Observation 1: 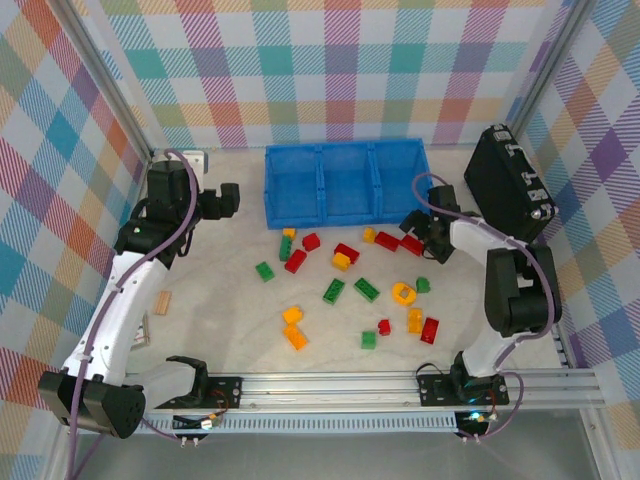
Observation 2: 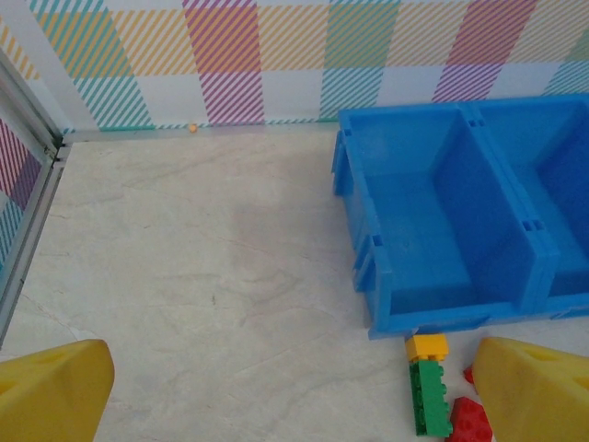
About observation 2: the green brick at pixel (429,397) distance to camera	32.8cm
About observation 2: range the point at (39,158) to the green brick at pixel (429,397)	62.6cm
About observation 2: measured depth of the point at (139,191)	48.8cm
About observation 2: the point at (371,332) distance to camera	37.4cm
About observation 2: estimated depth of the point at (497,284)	37.5cm
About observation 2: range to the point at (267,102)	54.7cm
